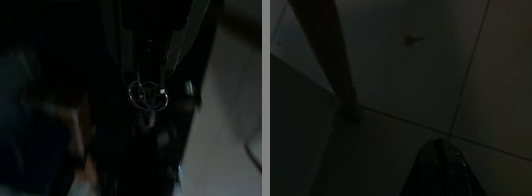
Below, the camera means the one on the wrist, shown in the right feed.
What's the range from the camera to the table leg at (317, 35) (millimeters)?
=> 339 millimeters
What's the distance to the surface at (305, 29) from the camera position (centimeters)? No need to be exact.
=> 33 centimeters
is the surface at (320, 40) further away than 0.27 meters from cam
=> yes
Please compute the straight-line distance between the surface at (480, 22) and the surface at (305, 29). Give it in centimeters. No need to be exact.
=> 57 centimeters
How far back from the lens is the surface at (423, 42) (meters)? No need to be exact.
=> 0.77 meters
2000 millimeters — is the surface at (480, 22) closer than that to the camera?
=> yes
